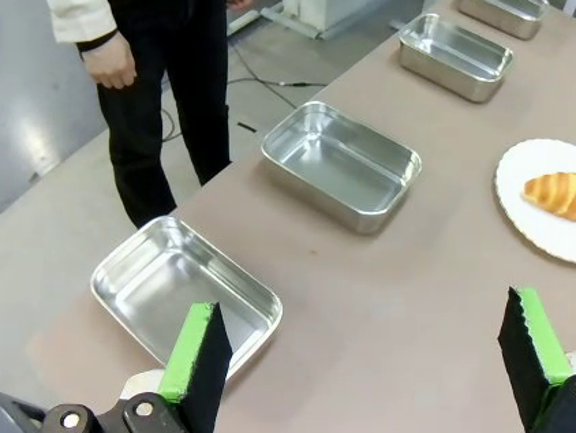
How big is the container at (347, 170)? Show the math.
True span ≈ 18.8 cm
Opposite edges: (278, 125), (401, 201)
Span in pixels = √((401 - 278)² + (201 - 125)²) = 145 px
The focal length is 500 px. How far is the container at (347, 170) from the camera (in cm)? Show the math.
Distance from the camera = focal length · true span / span in pixels = 500 · 18.8 / 145 = 64.8 cm
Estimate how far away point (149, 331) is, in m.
0.49
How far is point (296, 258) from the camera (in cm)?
57.0
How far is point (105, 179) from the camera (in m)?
1.75
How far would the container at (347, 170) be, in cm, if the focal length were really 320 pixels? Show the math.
Distance from the camera = focal length · true span / span in pixels = 320 · 18.8 / 145 = 41.5 cm
